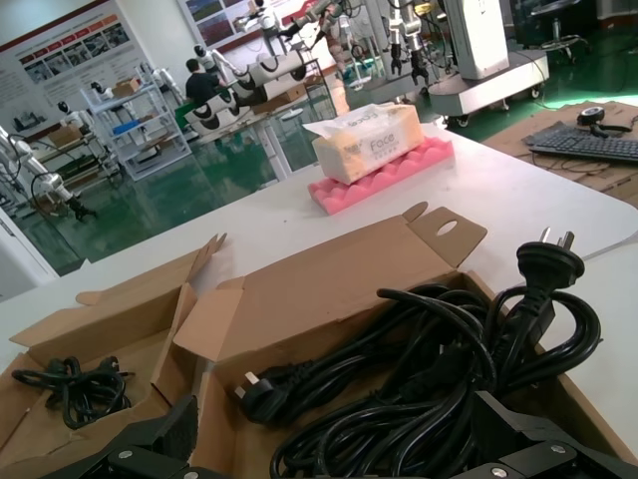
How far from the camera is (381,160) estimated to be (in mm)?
618

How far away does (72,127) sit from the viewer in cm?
575.5

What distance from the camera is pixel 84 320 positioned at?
54.1 cm

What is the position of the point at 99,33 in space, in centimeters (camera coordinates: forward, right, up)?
(559.5, -321.1, 301.1)

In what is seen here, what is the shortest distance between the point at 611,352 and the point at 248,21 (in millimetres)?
6386

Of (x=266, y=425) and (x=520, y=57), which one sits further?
(x=520, y=57)

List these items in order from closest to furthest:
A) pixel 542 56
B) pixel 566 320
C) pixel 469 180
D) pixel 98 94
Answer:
pixel 566 320 < pixel 469 180 < pixel 542 56 < pixel 98 94

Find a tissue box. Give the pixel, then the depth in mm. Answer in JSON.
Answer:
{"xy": [371, 144], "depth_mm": 602}

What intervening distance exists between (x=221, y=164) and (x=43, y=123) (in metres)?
3.349

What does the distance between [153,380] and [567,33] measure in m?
4.075

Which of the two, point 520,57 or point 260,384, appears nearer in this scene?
point 260,384

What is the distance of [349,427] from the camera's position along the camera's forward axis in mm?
259

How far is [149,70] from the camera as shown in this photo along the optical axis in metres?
5.733

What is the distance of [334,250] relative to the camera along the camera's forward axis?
1.631 feet

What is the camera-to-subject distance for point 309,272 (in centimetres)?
46.6

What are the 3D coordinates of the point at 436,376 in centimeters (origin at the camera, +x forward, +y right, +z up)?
(25.7, 7.6, -9.0)

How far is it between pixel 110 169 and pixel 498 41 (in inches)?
225.29

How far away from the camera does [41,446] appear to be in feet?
1.360
